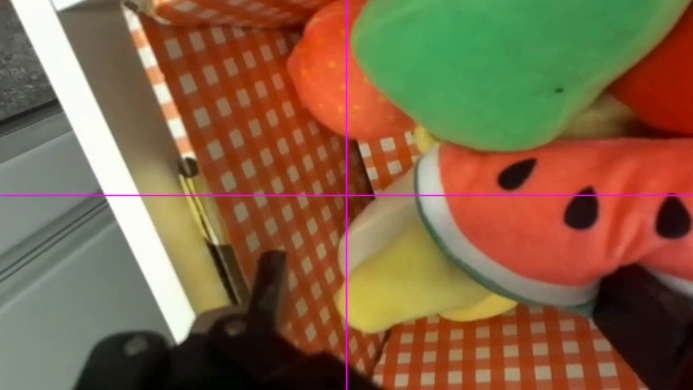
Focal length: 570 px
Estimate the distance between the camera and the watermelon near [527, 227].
Around 14.4 centimeters
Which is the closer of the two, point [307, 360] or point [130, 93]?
Point [307, 360]
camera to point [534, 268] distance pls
Around 14.5 centimeters
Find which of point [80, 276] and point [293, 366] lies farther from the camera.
Point [80, 276]
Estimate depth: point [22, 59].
Around 119.1 centimeters
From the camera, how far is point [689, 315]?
Around 12.7 centimeters
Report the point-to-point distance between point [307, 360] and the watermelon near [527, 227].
Around 7.3 centimeters
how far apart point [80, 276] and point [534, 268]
Around 24.5 centimeters
